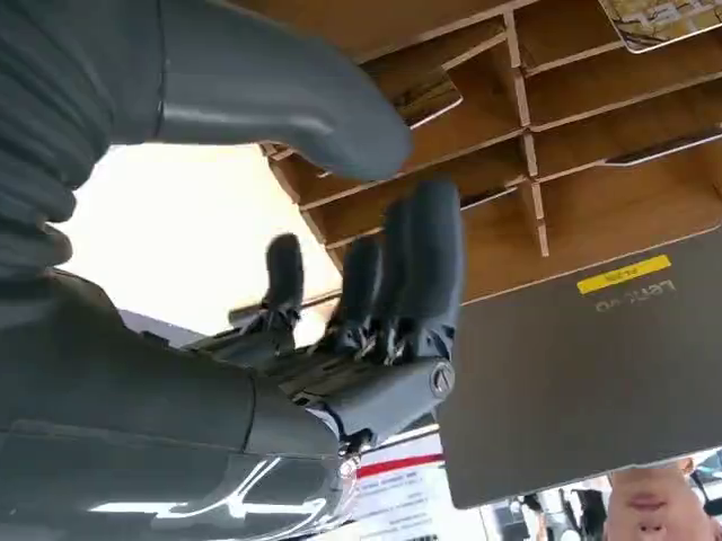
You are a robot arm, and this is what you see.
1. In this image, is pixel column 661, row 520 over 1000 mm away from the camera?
No
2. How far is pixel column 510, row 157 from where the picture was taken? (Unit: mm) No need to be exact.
Approximately 226 mm
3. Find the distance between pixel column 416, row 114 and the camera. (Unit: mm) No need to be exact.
Approximately 166 mm
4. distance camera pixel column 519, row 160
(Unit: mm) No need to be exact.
Approximately 223 mm
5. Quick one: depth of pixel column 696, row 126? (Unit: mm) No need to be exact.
Approximately 204 mm
